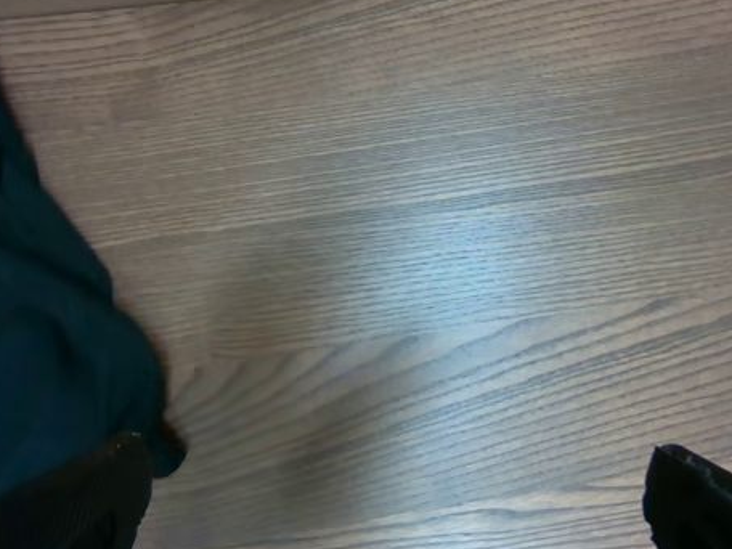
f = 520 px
the black garment at (23, 374) side relative to gripper (left/right): Left.
forward gap from the fingertips along the approach axis to the black garment at (23, 374): 18 centimetres.
